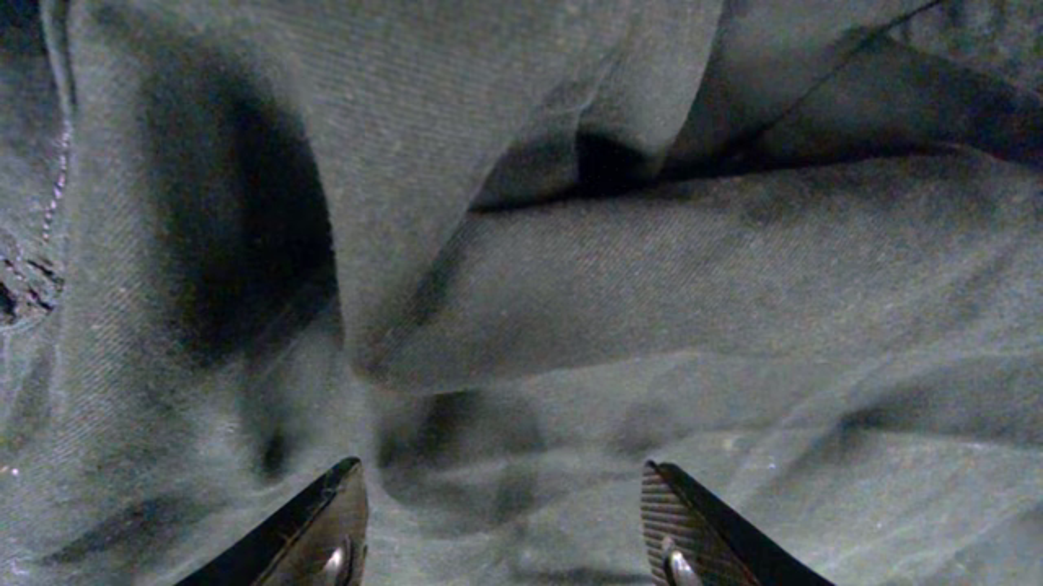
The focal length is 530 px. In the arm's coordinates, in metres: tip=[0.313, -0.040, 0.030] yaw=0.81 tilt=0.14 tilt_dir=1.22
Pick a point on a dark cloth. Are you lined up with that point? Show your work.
Dark cloth: at (506, 246)
Where the gripper would land: (495, 373)
Error right in the picture: about 0.000 m
Error up in the picture: about 0.039 m
Picture right, in the arm's axes = (cos(yaw), sin(yaw)) = (cos(0.81), sin(0.81)) = (0.689, 0.724)
Picture up, in the arm's axes = (-sin(yaw), cos(yaw)) = (-0.724, 0.689)
Move = error right * picture right + error up * picture up = 0.000 * (0.689, 0.724) + 0.039 * (-0.724, 0.689) = (-0.028, 0.027) m
New position = tip + move = (0.313, -0.040) + (-0.028, 0.027) = (0.285, -0.013) m
Distance to move = sqrt((-0.028)^2 + 0.027^2) = 0.039 m
Lined up (within 0.02 m)? 0.039 >= 0.02, so no
